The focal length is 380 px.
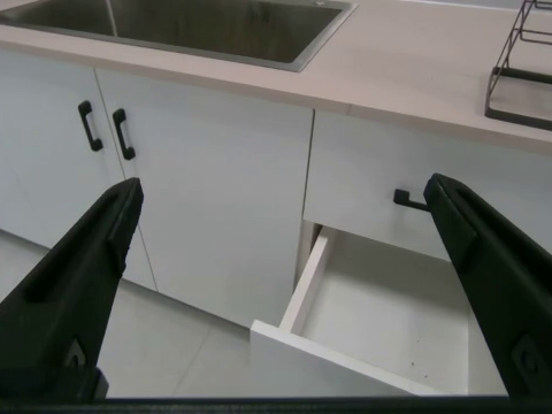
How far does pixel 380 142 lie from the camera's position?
538 mm

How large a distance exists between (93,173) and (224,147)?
36.0 cm

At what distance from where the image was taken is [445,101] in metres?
0.521

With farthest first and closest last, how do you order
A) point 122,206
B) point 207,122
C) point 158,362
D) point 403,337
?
point 158,362, point 403,337, point 207,122, point 122,206

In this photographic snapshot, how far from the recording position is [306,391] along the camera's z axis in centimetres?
52.6

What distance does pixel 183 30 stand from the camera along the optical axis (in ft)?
3.306

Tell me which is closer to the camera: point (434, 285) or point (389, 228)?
point (389, 228)

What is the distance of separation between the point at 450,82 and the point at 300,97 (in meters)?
0.233

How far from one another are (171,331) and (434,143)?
0.852 meters

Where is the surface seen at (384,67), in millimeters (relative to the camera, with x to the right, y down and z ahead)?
(172, -222, 612)

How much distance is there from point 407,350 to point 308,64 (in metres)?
0.529

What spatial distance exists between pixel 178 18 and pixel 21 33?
0.409 meters

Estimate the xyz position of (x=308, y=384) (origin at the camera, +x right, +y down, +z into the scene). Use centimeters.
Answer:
(4.4, 24.6, 51.8)

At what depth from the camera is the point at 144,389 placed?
941mm

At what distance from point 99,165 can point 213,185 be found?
0.909 ft

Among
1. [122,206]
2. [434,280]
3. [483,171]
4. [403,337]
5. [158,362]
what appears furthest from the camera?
[158,362]

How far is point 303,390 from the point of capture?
1.747ft

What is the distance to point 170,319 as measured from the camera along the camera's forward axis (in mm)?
1066

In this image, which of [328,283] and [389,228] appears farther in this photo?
[328,283]

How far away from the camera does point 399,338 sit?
27.85 inches

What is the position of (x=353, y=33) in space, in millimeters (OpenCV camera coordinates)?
(152, -341, 758)

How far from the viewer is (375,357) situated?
67.9 cm
